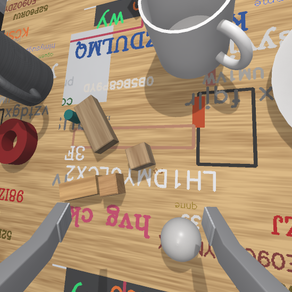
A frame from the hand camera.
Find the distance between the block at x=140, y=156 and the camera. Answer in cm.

about 21.6 centimeters

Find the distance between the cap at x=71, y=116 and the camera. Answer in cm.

about 26.2 centimeters

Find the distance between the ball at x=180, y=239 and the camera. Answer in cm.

about 17.4 centimeters

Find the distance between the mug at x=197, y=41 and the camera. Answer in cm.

about 17.7 centimeters

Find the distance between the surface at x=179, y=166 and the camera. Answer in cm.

about 22.5 centimeters

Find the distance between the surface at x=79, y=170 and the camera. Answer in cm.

about 26.7 centimeters

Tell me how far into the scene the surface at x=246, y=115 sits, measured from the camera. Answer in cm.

about 21.3 centimeters

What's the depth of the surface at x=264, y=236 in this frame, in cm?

about 18.8 centimeters

